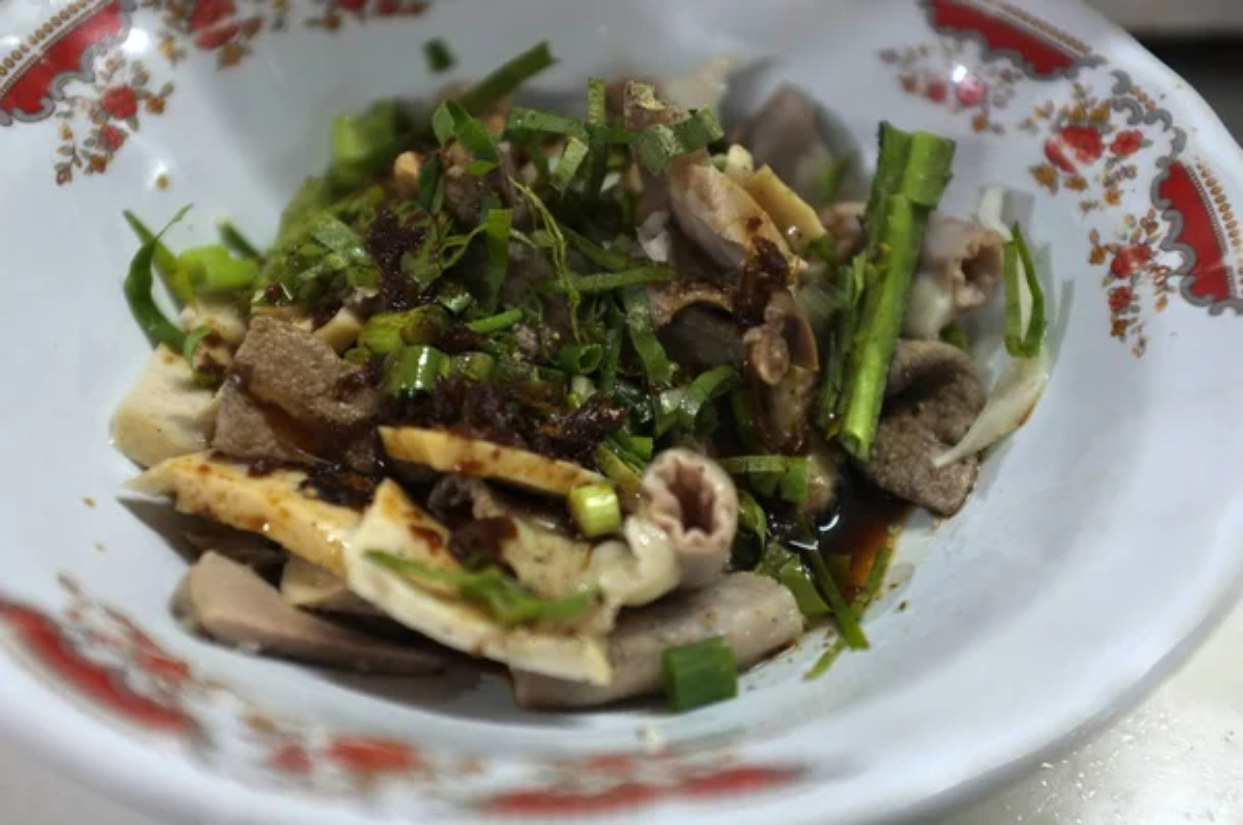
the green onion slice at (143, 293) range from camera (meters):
0.229
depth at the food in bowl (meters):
0.222
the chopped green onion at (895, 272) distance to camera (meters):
0.234
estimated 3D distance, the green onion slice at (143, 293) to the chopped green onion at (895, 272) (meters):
0.115
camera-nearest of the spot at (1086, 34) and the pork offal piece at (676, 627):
pork offal piece at (676, 627)
